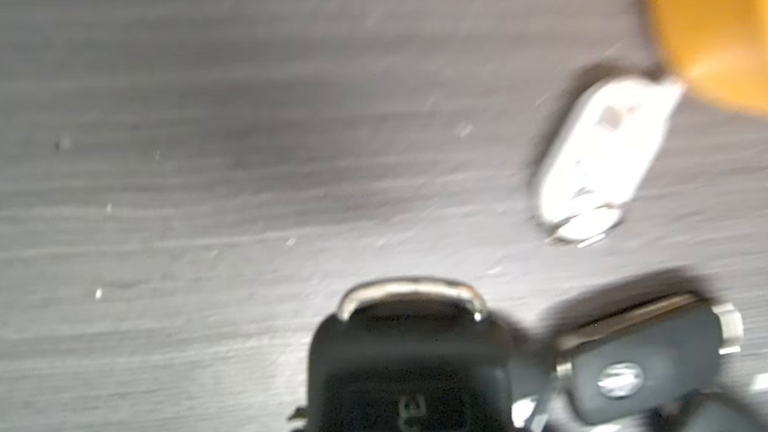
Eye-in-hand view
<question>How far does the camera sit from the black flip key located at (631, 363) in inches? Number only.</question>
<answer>6.8</answer>
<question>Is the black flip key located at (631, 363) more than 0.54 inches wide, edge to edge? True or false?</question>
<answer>True.</answer>
